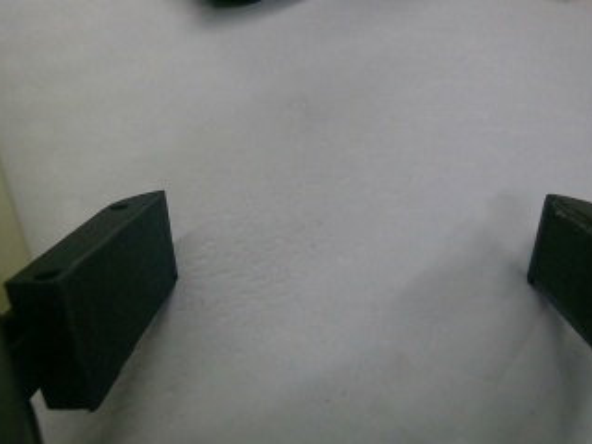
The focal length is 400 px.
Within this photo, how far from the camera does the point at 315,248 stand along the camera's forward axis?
0.103m

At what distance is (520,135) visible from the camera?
0.116 metres

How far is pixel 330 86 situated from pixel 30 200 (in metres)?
0.091

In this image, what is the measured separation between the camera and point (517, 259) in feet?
0.326

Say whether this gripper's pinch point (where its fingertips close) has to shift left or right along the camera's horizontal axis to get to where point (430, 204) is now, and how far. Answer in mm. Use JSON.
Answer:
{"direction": "right", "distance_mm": 18}

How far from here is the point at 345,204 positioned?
0.108 m

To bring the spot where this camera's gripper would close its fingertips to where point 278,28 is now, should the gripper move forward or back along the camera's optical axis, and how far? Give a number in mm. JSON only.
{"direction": "forward", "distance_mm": 27}

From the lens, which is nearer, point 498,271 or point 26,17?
point 498,271

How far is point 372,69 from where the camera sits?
0.128 m

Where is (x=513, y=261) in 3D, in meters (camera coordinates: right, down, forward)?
(0.056, 0.010, 0.099)

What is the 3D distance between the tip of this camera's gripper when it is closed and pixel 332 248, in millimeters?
13

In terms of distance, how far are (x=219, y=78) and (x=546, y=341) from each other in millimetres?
118

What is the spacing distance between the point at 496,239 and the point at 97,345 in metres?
0.093

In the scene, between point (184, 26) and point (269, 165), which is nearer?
point (269, 165)

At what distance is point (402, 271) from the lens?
10.0 cm

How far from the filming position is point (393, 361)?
9.1 centimetres

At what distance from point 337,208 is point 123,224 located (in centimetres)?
5.4

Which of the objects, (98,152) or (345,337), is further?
(98,152)

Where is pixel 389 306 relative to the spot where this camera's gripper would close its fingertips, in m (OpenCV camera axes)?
(0.004, 0.018, -0.014)

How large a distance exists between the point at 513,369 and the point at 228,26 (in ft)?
0.438

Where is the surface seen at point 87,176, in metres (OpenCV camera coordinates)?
(-0.057, -0.013, 0.115)

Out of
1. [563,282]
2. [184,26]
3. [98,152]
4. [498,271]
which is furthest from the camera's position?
[184,26]

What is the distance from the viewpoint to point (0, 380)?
50 mm

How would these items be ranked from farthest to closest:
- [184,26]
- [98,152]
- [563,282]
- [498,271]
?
[184,26] → [98,152] → [498,271] → [563,282]

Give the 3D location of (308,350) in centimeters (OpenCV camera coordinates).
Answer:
(0.3, 3.0, 9.3)

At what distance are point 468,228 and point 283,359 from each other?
58 mm

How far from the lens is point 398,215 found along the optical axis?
106mm
